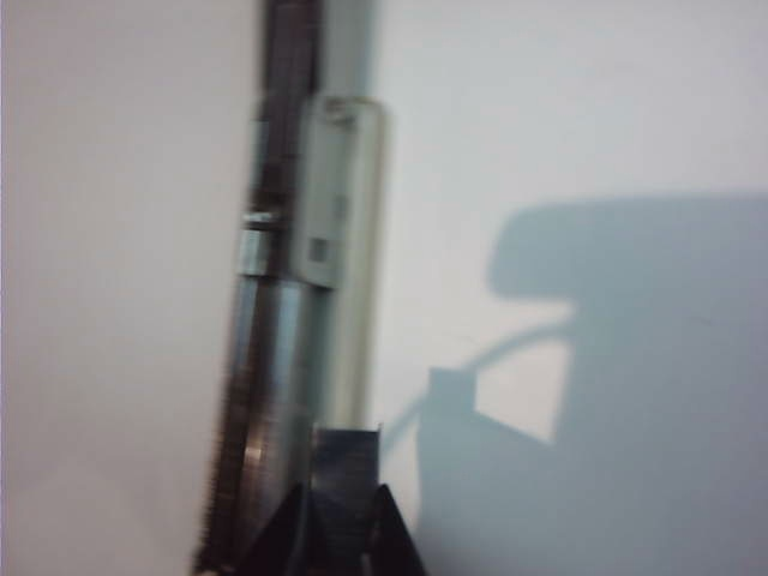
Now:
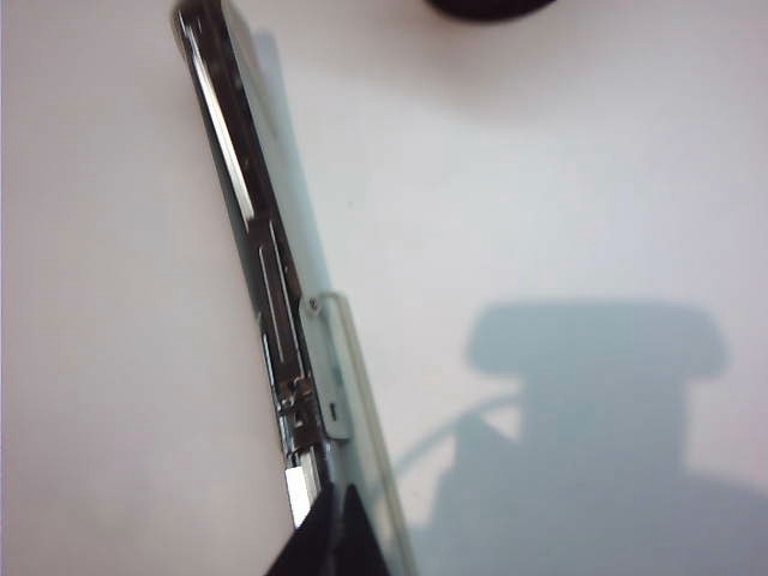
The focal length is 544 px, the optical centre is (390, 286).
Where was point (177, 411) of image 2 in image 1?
[172, 254]
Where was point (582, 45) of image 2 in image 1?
out of view
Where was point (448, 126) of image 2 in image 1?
out of view
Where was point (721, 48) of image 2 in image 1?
out of view
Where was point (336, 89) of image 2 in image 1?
out of view
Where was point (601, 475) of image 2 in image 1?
[725, 304]
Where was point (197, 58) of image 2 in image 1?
out of view
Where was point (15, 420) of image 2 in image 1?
[8, 276]
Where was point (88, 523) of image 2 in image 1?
[88, 383]
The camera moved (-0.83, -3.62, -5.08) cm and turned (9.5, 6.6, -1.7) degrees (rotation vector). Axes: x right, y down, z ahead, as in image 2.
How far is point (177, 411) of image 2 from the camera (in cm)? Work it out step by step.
Same point in image 1: (172, 254)
Lens distortion: small
Corrected for the turn = (172, 254) rotated by (-9.5, -6.6, 1.7) degrees = (94, 337)
Shift in x = 94 - 177 = -83 px
Pixels from centre = 94 - 390 = -296 px
Depth = (focal length · move right - pixels from centre · move ahead) / shift = (544 · (-0.83) - (-296) · (-5.08)) / (-83) = (-451.52 - 1503.68) / (-83) = -1955.2 / (-83) = 23.6 cm
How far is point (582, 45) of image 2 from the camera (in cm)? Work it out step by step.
Same point in image 1: out of view, so can't triangulate
Depth ≈ 22.5 cm
